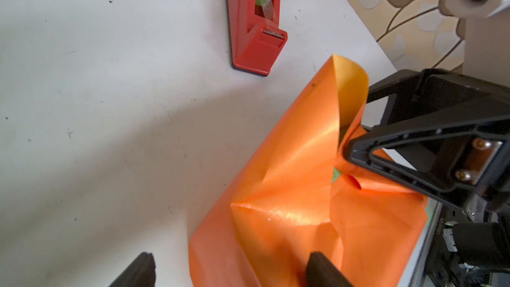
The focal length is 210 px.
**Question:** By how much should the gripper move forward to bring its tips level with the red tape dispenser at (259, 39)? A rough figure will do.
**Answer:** approx. 9 in

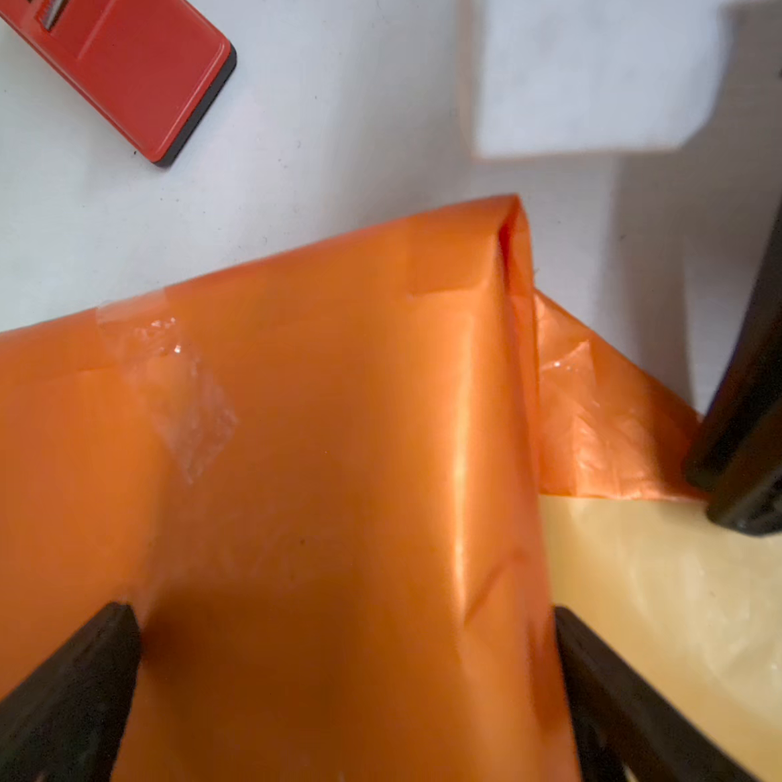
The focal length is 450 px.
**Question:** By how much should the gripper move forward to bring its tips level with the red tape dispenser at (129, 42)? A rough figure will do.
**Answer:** approx. 6 in

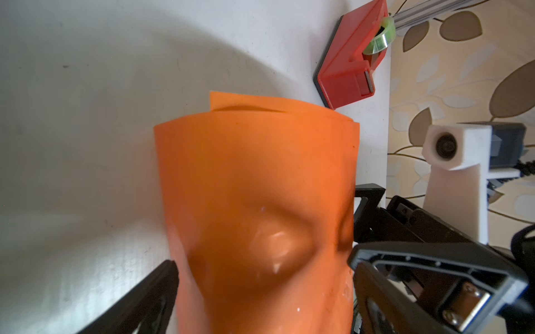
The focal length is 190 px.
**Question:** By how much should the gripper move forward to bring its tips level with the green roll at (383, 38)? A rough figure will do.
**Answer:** approx. 9 in

